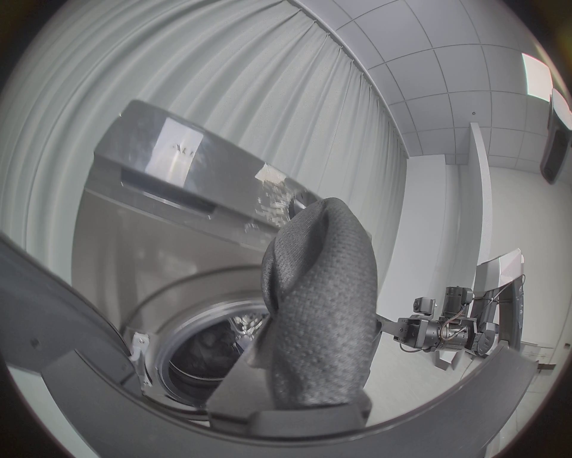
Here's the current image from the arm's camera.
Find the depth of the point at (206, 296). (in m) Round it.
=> 0.20m
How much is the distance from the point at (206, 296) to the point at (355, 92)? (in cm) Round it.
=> 204cm
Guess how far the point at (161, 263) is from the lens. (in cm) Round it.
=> 15cm
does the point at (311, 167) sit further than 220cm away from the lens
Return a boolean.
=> False
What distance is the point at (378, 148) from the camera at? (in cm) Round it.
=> 153cm
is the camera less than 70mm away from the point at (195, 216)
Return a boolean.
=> False
